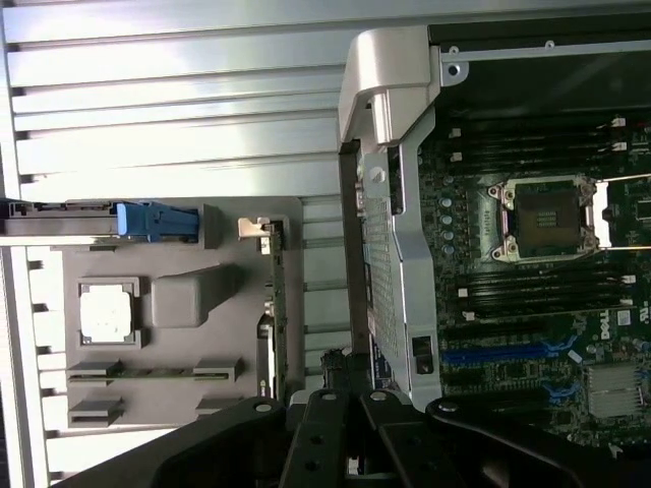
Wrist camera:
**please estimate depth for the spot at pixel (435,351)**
0.206 metres

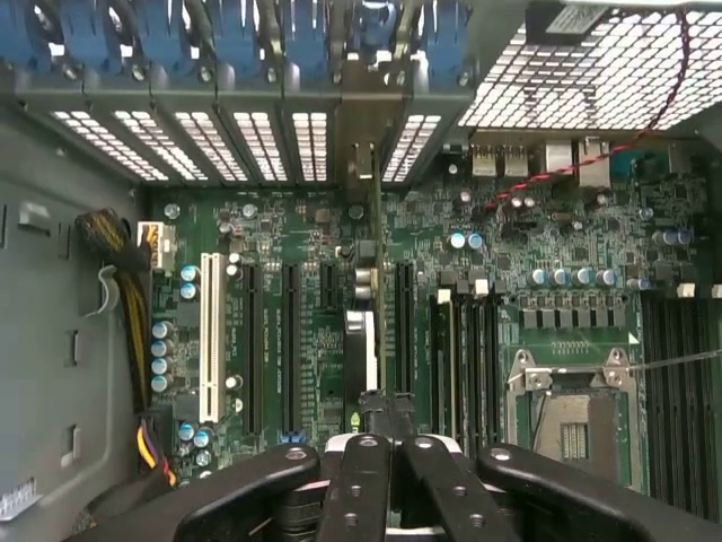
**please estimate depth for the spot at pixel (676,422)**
0.250 metres

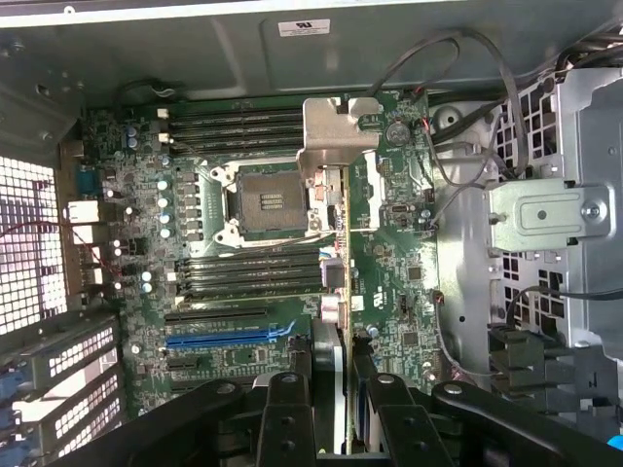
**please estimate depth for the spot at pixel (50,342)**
0.251 metres

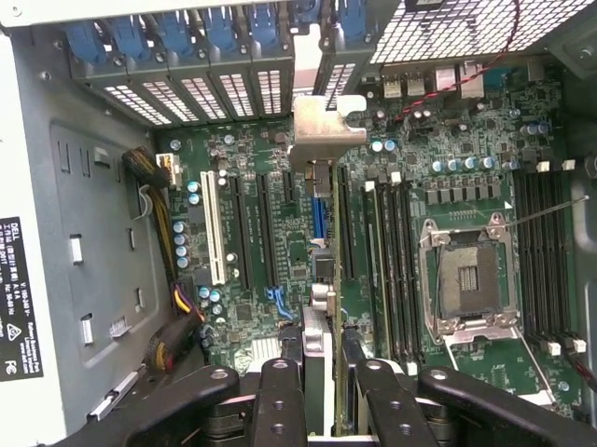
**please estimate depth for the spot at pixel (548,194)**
0.293 metres

